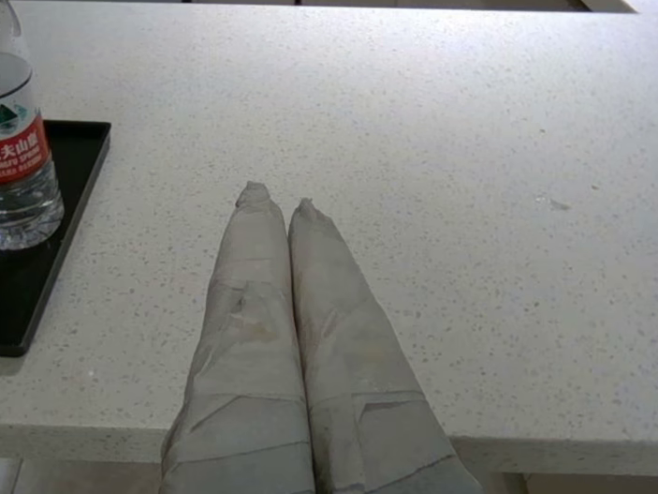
Measured from the camera, the spot at (602, 217) is 50.1 cm away.
Measured from the camera, the spot at (209, 51) is 64.3 cm away.
Measured from the camera, the spot at (92, 119) is 52.8 cm away.
Measured from the camera, the spot at (574, 357) is 39.5 cm away.
Measured from the camera, the spot at (156, 49) is 63.7 cm away.
Measured from the camera, the spot at (281, 40) is 67.5 cm away.
The spot at (500, 65) lies at roughly 67.4 cm from the camera.
